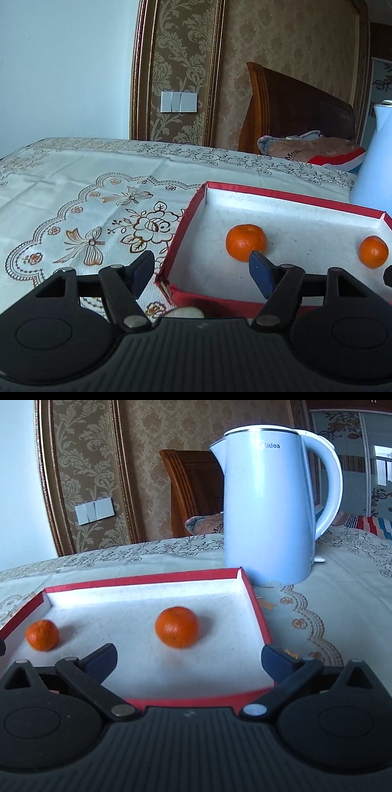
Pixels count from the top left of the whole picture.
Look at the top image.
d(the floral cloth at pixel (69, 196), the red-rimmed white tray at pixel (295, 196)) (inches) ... 13.8
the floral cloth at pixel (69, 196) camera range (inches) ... 12.7
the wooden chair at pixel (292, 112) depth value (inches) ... 50.0
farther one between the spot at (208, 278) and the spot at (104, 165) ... spot at (104, 165)
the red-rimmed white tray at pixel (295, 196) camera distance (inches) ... 12.3
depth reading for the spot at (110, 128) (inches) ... 33.1
